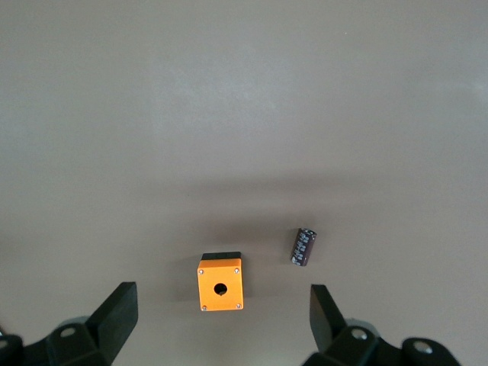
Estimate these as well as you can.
left or right the small black block seen at (304, 247) = Right
depth reading for the small black block seen at (304, 247) = 21 inches
